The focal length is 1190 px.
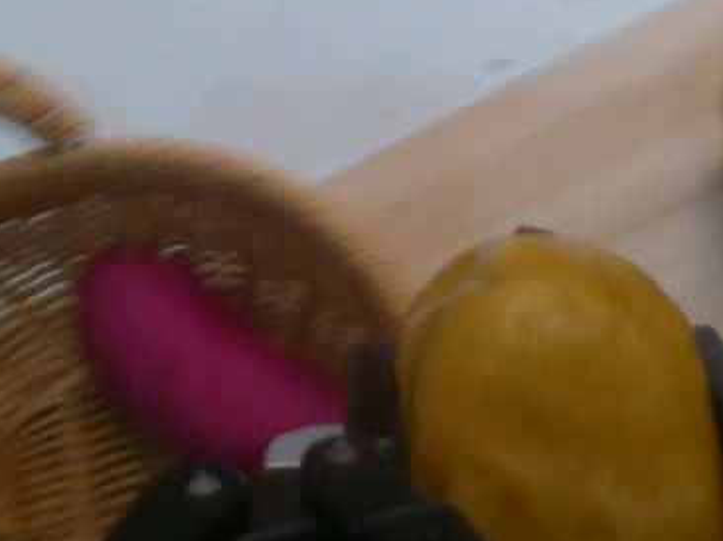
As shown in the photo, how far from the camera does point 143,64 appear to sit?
46.8 cm

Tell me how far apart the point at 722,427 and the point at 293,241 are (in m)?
0.223

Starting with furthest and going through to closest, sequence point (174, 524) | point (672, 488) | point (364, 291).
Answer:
point (364, 291) > point (672, 488) > point (174, 524)

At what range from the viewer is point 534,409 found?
0.148 metres

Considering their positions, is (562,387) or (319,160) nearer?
(562,387)

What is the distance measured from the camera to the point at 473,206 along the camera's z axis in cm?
39.1

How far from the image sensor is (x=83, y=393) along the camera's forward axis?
40.8 cm

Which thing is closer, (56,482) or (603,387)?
(603,387)

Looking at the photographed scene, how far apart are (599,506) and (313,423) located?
205 millimetres

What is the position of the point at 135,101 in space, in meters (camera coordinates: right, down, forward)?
(-0.088, -0.066, 0.462)

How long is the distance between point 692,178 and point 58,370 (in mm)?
220

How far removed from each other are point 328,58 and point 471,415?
1.002 feet

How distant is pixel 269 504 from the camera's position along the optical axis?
14.0cm

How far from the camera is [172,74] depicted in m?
0.461

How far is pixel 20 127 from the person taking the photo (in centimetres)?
36.0

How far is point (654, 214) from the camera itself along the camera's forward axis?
0.370 m

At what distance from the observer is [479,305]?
0.157m

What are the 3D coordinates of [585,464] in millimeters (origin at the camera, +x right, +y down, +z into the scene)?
(27, 23, 145)

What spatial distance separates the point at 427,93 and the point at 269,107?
0.200ft

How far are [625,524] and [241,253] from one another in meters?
0.254

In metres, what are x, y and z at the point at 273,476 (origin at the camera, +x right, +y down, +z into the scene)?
(-0.011, 0.025, 0.144)

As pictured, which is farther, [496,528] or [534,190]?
[534,190]

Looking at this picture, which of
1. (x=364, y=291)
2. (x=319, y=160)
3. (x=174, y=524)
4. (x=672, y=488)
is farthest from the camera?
(x=319, y=160)
